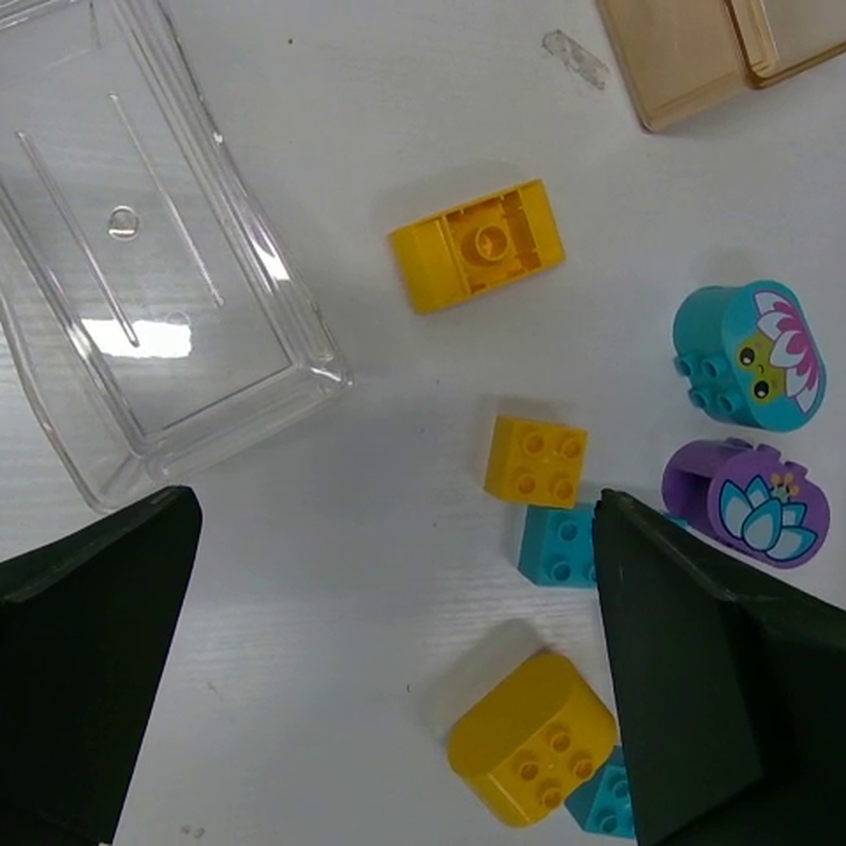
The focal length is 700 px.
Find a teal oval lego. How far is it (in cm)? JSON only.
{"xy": [748, 353], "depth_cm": 26.7}
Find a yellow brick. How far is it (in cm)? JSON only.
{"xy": [536, 739], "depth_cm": 25.7}
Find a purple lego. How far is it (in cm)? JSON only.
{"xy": [748, 497], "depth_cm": 27.5}
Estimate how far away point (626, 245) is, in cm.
28.3
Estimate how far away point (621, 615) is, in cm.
12.1
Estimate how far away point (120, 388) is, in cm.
24.2
